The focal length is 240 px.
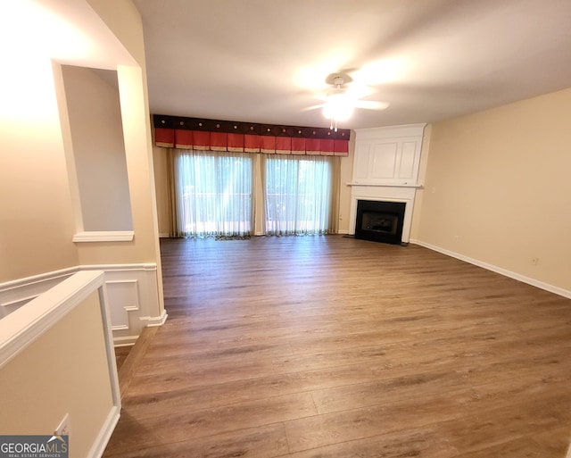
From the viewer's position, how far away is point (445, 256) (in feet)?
14.4

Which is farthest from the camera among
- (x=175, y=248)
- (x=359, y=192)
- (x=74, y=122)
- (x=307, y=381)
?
(x=359, y=192)

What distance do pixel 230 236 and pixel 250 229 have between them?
479mm

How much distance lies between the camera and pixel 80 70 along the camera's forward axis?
250cm

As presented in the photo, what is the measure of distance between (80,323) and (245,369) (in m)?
1.09

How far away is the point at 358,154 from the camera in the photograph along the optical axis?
5504mm

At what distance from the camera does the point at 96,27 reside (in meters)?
1.36

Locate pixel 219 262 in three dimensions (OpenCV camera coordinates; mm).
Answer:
(-1077, 542, 3863)

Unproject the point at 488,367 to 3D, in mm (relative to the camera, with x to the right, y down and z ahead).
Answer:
(1560, 1063, 1808)

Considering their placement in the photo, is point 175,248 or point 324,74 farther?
point 175,248

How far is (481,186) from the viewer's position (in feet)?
12.7

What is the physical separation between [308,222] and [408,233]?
89.1 inches

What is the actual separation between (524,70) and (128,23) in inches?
142

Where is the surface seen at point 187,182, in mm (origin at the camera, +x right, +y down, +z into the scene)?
(-2079, -987, 5004)

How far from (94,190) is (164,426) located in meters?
2.59

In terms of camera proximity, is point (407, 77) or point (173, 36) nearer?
point (173, 36)

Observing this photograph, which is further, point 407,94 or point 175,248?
point 175,248

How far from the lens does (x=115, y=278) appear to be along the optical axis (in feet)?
6.83

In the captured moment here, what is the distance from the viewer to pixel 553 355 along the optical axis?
1938 mm

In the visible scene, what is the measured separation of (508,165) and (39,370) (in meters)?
5.16

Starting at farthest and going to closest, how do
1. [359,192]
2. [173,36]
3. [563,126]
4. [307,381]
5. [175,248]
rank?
[359,192]
[175,248]
[563,126]
[173,36]
[307,381]

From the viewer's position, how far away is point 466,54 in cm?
210

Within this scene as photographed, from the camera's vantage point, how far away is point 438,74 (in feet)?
8.25
